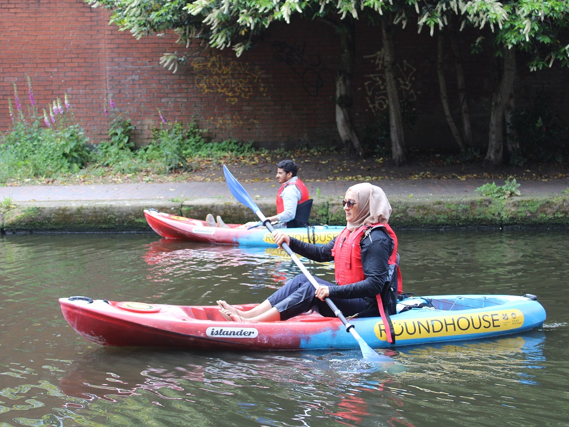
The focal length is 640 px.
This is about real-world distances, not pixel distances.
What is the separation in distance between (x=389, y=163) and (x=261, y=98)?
332 cm

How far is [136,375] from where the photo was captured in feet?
15.0

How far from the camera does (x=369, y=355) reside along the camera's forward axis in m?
4.82

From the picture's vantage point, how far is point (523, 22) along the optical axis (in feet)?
30.0

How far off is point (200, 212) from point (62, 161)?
4.48 meters

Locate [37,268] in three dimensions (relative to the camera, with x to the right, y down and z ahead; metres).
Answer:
(-3.00, 0.67, 7.64)

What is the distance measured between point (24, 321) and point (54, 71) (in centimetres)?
947

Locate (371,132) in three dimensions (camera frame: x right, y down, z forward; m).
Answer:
(1.90, -1.76, 13.86)

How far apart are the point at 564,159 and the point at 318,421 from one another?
35.5 ft

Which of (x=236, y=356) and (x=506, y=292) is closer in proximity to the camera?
(x=236, y=356)

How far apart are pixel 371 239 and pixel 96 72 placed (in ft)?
35.7

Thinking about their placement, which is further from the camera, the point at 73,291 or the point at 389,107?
the point at 389,107

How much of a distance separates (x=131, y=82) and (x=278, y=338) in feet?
34.0

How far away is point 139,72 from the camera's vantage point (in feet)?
45.8

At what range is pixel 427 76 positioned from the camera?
552 inches

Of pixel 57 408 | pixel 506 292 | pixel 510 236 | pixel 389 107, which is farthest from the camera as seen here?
pixel 389 107

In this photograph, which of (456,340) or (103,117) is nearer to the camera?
(456,340)

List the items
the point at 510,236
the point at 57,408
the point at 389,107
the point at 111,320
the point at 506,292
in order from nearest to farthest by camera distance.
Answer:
1. the point at 57,408
2. the point at 111,320
3. the point at 506,292
4. the point at 510,236
5. the point at 389,107

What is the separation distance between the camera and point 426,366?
4735 mm

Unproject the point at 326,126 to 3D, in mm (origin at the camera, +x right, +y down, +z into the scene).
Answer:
(940, -1953, 14336)

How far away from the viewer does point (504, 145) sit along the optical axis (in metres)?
12.8

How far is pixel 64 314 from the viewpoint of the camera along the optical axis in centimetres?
485

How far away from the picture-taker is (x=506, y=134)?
1259 centimetres
